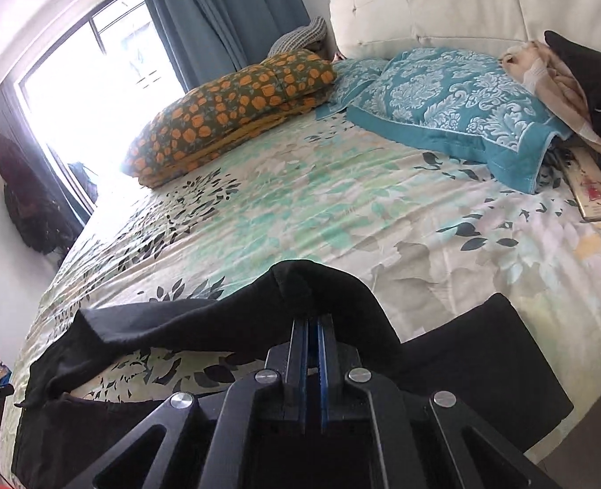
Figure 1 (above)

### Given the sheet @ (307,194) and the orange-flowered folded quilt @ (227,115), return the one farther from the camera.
The orange-flowered folded quilt

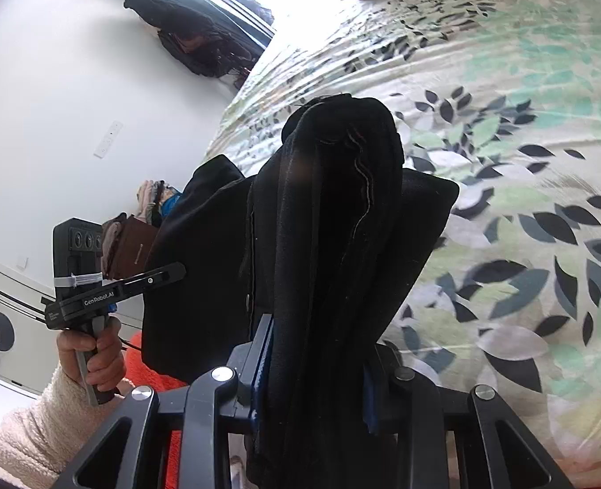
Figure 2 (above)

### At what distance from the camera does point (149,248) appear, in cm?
156.0 cm

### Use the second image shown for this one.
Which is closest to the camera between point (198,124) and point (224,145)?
Point (224,145)

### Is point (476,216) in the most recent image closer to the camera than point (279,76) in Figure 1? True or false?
True

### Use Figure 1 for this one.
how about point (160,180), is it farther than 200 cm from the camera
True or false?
False

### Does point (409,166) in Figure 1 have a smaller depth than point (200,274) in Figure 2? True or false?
False

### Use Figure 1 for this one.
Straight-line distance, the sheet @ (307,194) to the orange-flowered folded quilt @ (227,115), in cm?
64.7 cm

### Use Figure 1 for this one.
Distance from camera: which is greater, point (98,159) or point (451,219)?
Point (98,159)

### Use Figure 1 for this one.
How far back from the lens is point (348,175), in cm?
51.1 cm

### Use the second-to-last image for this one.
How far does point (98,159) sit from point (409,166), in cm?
352.0 cm

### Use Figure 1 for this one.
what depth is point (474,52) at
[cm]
48.7 cm

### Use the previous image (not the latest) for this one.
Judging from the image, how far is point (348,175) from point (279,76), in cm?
65.9 cm

